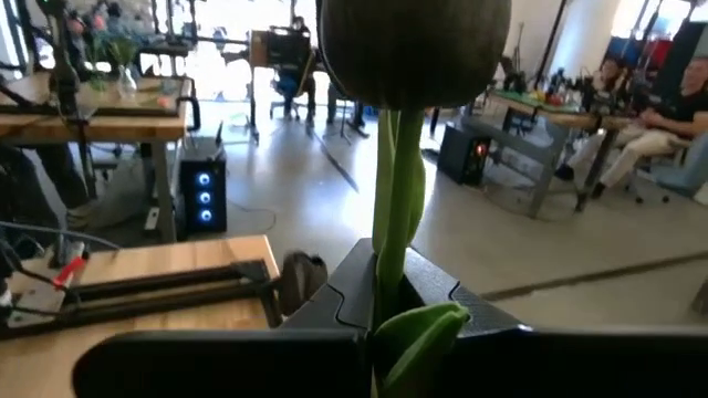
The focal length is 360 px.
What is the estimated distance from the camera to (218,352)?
0.110 ft

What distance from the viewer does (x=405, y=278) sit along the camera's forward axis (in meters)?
0.081

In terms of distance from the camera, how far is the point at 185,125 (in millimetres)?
1414

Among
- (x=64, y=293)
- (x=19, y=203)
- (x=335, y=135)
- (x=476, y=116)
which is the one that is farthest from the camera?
(x=335, y=135)

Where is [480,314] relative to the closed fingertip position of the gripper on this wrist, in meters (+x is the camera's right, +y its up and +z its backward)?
(0.012, -0.002, 0.046)

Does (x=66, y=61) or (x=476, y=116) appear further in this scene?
(x=476, y=116)

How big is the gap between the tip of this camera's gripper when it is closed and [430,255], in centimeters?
223.0

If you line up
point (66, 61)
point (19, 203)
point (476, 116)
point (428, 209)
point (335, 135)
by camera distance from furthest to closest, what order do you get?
point (335, 135), point (476, 116), point (428, 209), point (19, 203), point (66, 61)

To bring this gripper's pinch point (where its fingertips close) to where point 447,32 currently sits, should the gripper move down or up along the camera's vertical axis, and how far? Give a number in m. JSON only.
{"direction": "up", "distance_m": 0.050}

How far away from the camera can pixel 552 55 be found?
345.9 centimetres

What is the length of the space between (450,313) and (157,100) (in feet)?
6.097

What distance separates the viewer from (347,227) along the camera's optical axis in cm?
245.3

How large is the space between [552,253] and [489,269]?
57.3 centimetres

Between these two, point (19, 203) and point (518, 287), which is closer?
point (19, 203)

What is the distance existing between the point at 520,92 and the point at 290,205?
2.308 m

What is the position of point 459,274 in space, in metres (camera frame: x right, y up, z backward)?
(0.632, -0.463, -2.111)

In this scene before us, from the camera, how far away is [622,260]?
2.441m

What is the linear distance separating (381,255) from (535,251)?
2678 millimetres

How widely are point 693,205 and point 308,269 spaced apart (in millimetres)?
4647

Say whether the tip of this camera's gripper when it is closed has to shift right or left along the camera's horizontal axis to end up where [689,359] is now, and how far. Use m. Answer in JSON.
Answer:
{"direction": "right", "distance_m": 0.023}

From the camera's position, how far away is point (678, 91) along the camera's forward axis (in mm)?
2971

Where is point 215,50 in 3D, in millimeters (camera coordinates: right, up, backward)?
(-1465, 1560, -3836)

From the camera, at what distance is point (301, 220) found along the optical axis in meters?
2.464

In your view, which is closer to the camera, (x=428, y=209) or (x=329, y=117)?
(x=428, y=209)

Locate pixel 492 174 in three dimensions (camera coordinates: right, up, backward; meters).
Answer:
(1.371, 0.212, -3.495)

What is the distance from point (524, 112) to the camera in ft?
9.330

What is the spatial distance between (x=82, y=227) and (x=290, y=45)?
8.645 ft
